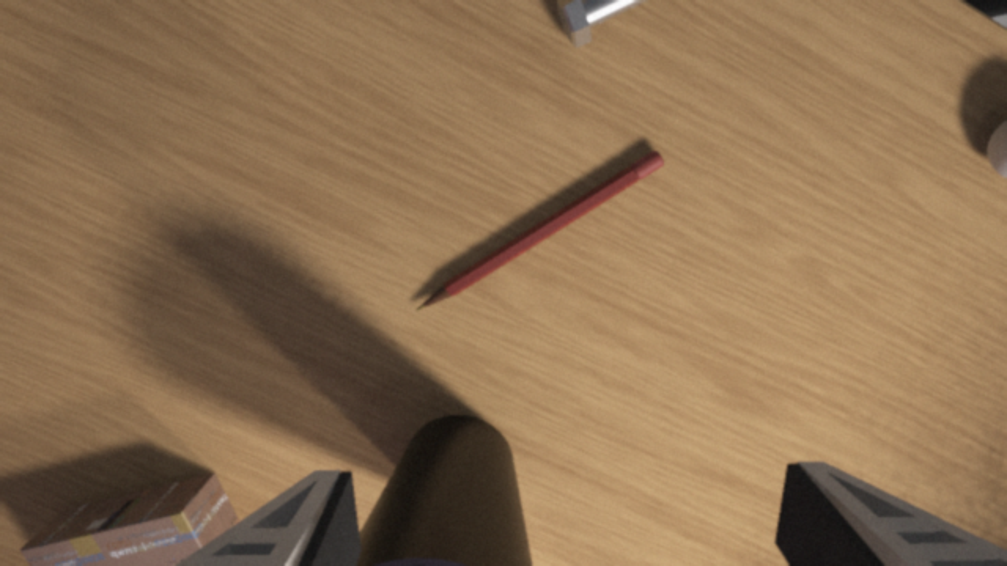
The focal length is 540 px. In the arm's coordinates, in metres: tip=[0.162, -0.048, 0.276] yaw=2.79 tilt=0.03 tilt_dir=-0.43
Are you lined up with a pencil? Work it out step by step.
Pencil: pixel (548, 227)
Going straight down, the gripper lands at: (534, 252)
Gap right in the image ≈ 0.006 m
Gap up in the image ≈ 0.015 m
Image right, in the arm's axes = (cos(yaw), sin(yaw)) = (cos(2.79), sin(2.79)) = (-0.939, 0.344)
Image up, in the arm's axes = (-sin(yaw), cos(yaw)) = (-0.344, -0.939)
Move = gap right × image right + gap up × image up = 0.006 × (-0.939, 0.344) + 0.015 × (-0.344, -0.939) = (-0.011, -0.012) m
New position = tip + move = (0.162, -0.048) + (-0.011, -0.012) = (0.151, -0.060) m
Length of the move = √((-0.011)² + (-0.012)²) = 0.016 m
Lined up (within 0.02 m)? 0.016 < 0.02, so yes
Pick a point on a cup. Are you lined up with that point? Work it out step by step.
Cup: pixel (449, 502)
Going straight down, the gripper lands at: (534, 252)
Gap right in the image ≈ -0.037 m
Gap up in the image ≈ -0.083 m
Image right, in the arm's axes = (cos(yaw), sin(yaw)) = (cos(2.79), sin(2.79)) = (-0.939, 0.344)
Image up, in the arm's axes = (-sin(yaw), cos(yaw)) = (-0.344, -0.939)
Move = gap right × image right + gap up × image up = -0.037 × (-0.939, 0.344) + (-0.083) × (-0.344, -0.939) = (0.063, 0.065) m
New position = tip + move = (0.162, -0.048) + (0.063, 0.065) = (0.225, 0.017) m
Length of the move = √(0.063² + 0.065²) = 0.091 m
Lined up (within 0.02 m)? 0.091 ≥ 0.02, so no
